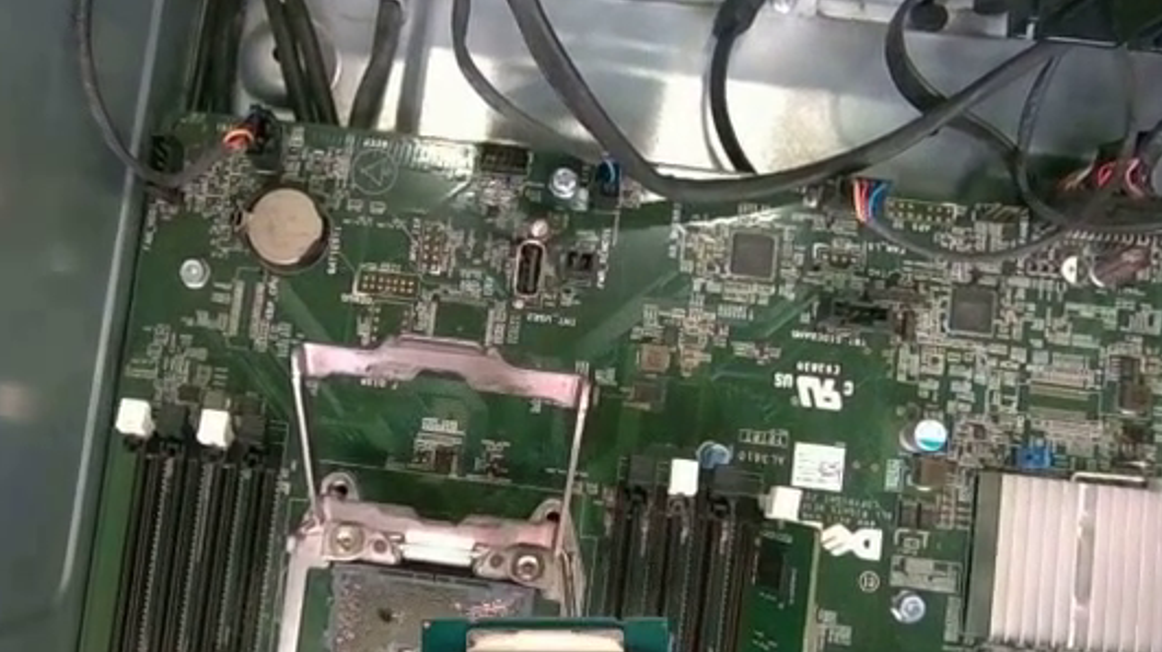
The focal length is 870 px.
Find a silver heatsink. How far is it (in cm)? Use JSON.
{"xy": [1073, 556], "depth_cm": 21.2}
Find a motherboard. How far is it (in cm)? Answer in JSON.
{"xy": [887, 473], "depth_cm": 22.3}
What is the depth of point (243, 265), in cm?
23.1
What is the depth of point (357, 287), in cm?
23.0
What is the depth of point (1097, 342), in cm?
22.4
